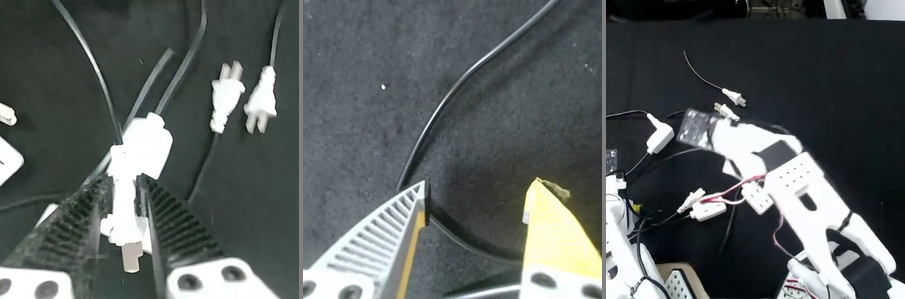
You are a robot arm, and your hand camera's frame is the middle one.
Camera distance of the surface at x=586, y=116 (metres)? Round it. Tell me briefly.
From where the picture was taken, the surface at x=586, y=116 is about 0.12 m away.

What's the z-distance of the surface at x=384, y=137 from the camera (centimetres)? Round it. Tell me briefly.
The surface at x=384, y=137 sits 14 cm from the camera.

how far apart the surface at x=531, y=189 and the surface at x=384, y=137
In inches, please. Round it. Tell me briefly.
A string stretched from the surface at x=531, y=189 to the surface at x=384, y=137 would measure 3 in.

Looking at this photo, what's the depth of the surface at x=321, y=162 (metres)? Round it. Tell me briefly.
The z-distance from the camera to the surface at x=321, y=162 is 0.14 m.

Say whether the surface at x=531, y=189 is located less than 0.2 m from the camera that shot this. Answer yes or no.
Yes

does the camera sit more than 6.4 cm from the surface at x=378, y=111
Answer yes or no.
Yes

